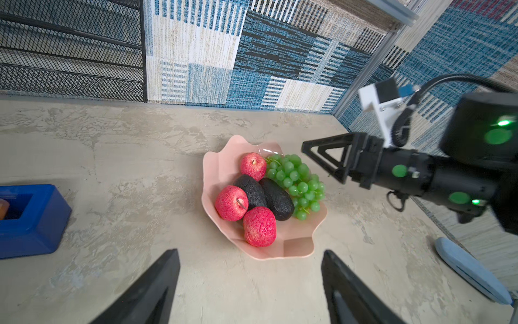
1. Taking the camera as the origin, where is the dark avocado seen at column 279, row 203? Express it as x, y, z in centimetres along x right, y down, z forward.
(5.7, 8.2, 34.2)
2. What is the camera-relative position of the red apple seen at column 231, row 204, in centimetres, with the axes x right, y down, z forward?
(-2.9, 6.8, 28.0)
